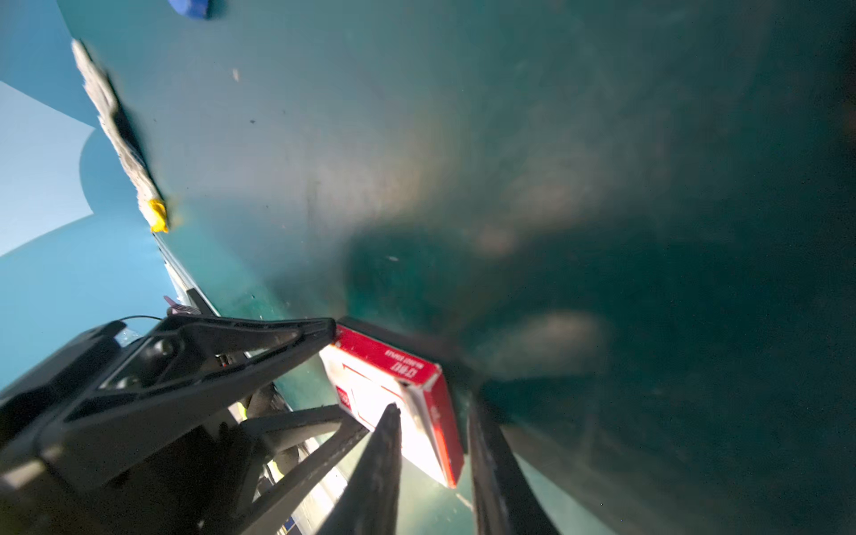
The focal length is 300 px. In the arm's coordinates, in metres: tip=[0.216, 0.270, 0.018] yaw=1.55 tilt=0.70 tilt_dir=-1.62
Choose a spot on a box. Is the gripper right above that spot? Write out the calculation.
Box: pixel (376, 374)
Going straight down, the gripper lands at: (426, 417)
Error right in the picture ≈ -0.022 m
Error up in the picture ≈ 0.004 m
Picture right, in the arm's axes = (cos(yaw), sin(yaw)) = (cos(1.55), sin(1.55)) = (0.021, 1.000)
Picture up, in the arm's axes = (-sin(yaw), cos(yaw)) = (-1.000, 0.021)
Move = error right × picture right + error up × picture up = -0.022 × (0.021, 1.000) + 0.004 × (-1.000, 0.021) = (-0.004, -0.022) m
New position = tip + move = (0.216, 0.270) + (-0.004, -0.022) = (0.212, 0.248) m
Distance to move = √((-0.004)² + (-0.022)²) = 0.022 m
Lined up (within 0.02 m)? 0.022 ≥ 0.02, so no
